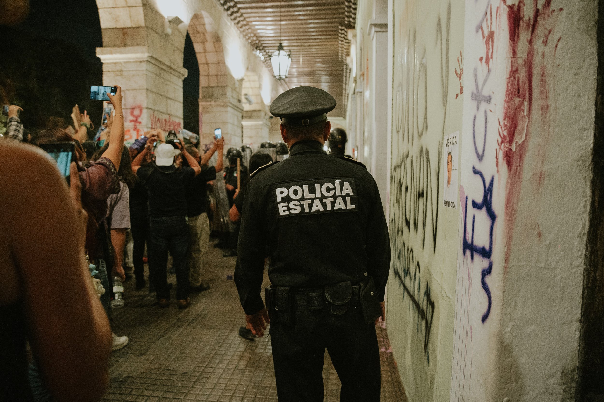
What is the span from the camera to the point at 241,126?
12953 mm

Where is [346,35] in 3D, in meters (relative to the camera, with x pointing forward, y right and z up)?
(12.89, 1.50, 5.60)

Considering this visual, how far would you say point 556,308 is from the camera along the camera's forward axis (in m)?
1.28

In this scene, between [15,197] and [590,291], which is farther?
[590,291]

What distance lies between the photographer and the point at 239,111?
12453 mm

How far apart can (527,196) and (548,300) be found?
14.3 inches

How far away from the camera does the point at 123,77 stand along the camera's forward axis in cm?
687

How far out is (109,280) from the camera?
134 inches

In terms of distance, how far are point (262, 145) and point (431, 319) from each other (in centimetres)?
902

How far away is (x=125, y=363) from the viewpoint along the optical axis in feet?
11.4

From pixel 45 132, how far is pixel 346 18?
10.2 m

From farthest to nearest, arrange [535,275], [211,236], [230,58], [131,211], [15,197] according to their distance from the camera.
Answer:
[230,58] > [211,236] > [131,211] > [535,275] > [15,197]

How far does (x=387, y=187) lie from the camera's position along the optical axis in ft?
13.0

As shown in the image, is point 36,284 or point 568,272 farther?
point 568,272

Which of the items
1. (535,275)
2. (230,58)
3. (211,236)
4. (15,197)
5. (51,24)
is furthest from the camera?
(51,24)

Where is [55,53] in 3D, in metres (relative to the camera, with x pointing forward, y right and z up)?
(24.95, -16.09, 9.60)

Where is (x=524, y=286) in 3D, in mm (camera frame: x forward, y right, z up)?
(1258, 733, -281)

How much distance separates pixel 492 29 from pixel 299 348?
151cm

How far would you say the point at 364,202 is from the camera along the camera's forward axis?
1905 mm

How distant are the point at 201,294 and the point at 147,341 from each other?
151cm

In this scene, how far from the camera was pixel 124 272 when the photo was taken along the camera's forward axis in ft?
17.5

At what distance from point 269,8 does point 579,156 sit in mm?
11038

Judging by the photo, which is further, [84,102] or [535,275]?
[84,102]
